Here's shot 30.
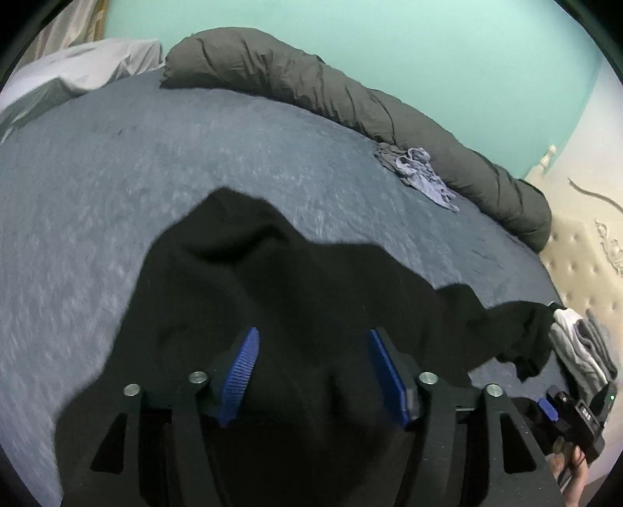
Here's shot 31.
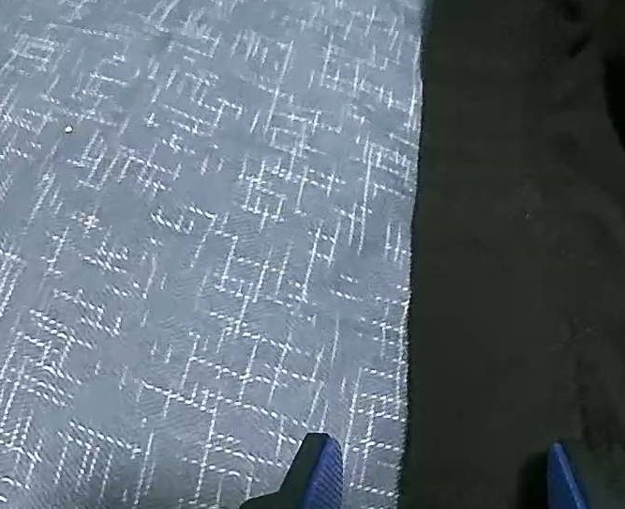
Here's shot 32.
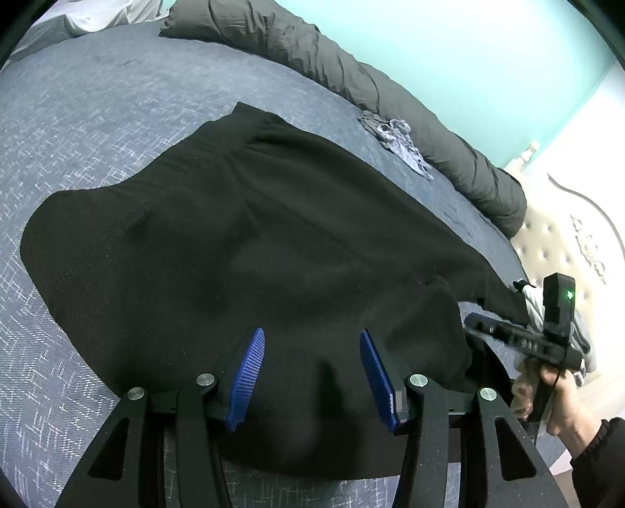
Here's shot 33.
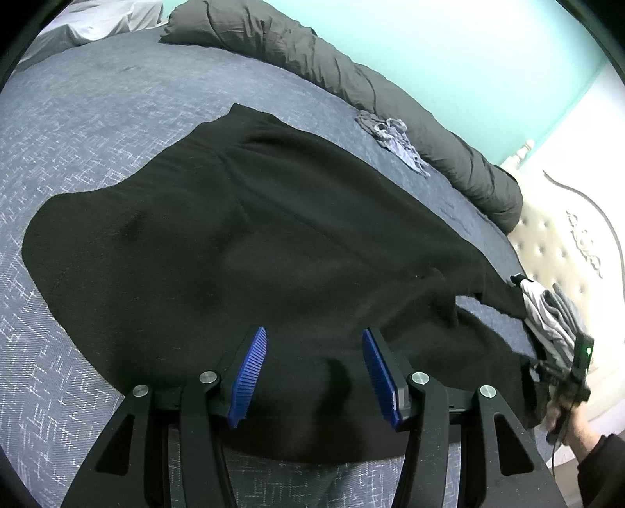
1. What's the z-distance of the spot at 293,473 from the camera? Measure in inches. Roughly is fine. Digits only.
4
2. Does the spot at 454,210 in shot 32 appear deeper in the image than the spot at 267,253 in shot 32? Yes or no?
Yes
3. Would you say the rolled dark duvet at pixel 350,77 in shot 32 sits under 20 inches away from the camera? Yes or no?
No
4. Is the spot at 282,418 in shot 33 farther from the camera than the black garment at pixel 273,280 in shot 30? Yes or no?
No
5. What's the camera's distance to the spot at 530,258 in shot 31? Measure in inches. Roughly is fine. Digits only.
7
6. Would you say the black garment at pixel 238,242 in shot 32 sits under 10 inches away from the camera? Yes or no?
Yes
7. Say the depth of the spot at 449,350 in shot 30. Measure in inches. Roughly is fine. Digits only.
8
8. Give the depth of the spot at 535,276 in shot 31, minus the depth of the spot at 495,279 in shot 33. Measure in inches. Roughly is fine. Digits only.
-13
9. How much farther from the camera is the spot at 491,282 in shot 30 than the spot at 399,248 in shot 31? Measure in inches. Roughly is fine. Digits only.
10
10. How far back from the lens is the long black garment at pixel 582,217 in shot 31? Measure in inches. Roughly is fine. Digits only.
7
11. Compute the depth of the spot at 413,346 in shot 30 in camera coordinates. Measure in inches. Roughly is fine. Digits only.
7
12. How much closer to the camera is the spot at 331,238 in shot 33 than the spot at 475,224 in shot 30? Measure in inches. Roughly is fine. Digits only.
16
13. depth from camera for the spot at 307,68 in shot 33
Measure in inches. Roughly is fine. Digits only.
23
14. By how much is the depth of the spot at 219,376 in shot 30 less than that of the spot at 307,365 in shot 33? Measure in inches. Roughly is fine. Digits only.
3
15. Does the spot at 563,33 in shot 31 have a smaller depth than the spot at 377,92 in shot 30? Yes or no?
Yes
